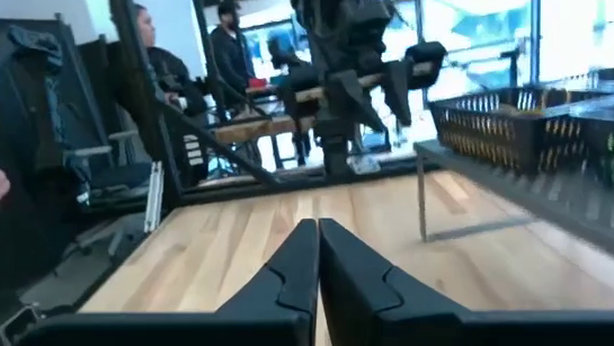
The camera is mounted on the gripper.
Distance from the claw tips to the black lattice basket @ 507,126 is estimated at 255 mm.
